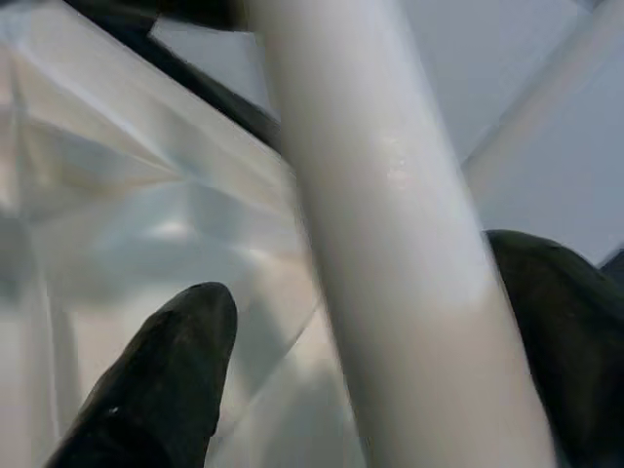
Pixel x=498, y=298 appears at a camera distance of 69 mm.
Pixel x=399, y=265 appears at a camera distance of 67 mm.
Pixel x=466, y=350 appears at a camera distance of 63 mm.
Pixel x=425, y=126 appears at a camera distance of 77 mm.
Pixel x=387, y=234 appears at a camera distance of 68 mm.
Pixel x=216, y=305 appears at a camera distance of 88 mm.
Along the camera's viewing axis, pixel x=375, y=25 is 78 mm out.
The Euclidean distance from pixel x=216, y=305 to pixel x=399, y=265 measures 43 mm.
